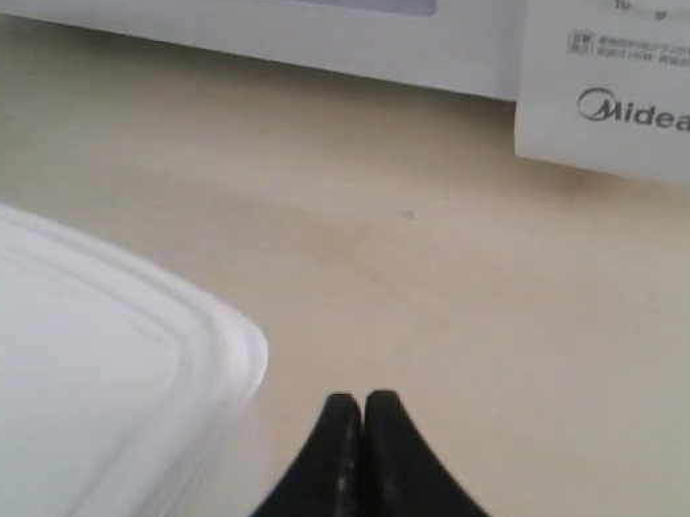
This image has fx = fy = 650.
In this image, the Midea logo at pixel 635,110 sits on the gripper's right.
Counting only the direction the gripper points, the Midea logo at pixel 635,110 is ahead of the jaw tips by 0.111 metres.
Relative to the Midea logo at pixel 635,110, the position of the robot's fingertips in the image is lower.
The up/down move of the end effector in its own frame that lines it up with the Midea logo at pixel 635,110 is 0.045 metres up.
